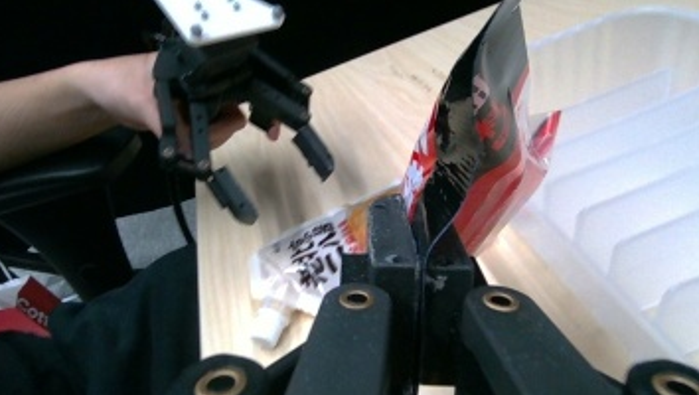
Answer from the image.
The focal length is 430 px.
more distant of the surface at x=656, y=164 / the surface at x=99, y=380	the surface at x=99, y=380
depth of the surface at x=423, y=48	53.7 cm
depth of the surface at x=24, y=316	102.5 cm
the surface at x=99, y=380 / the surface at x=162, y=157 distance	16.5 cm
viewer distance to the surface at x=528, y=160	10.2 cm
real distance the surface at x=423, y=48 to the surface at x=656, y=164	36.7 cm
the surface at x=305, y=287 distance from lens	27.2 cm
